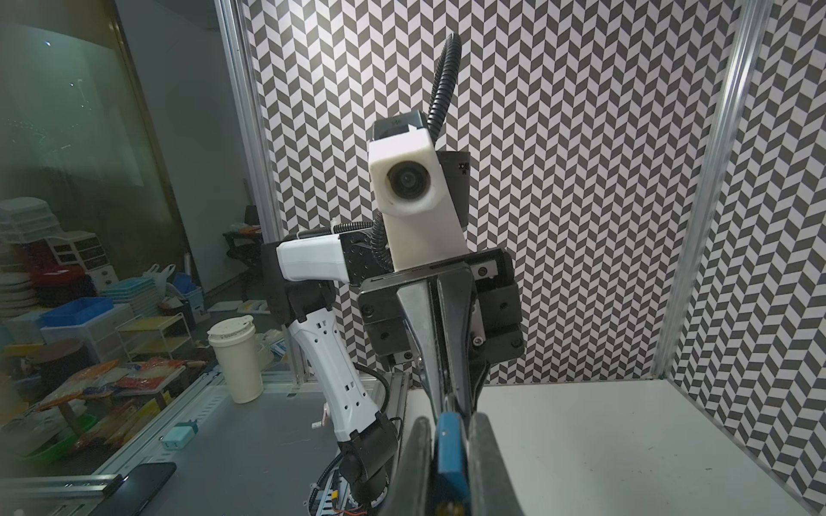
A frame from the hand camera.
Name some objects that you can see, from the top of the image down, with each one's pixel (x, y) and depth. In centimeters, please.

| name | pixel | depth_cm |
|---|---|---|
| white plastic bucket | [232, 340] | 65.2 |
| black smartphone | [142, 483] | 52.1 |

